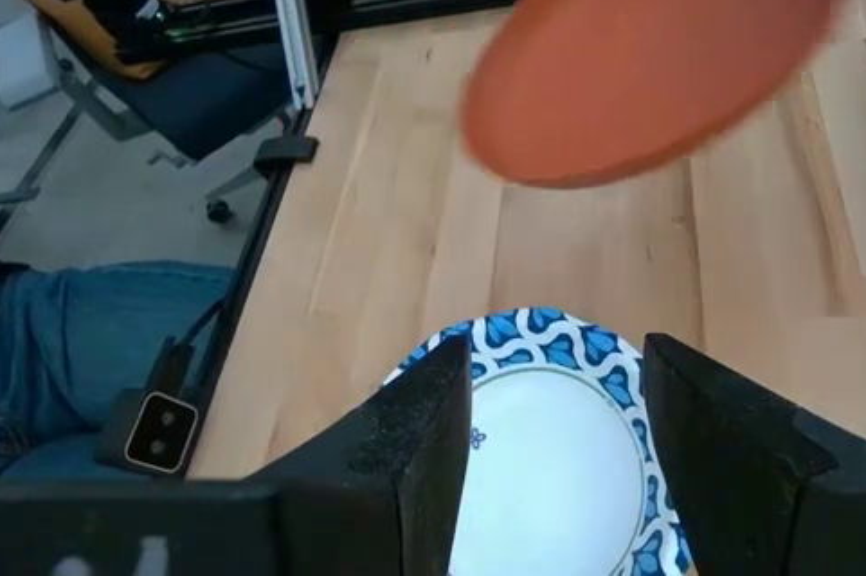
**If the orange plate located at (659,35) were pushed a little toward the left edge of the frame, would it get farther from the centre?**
no

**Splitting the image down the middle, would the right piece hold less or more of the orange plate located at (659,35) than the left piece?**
more

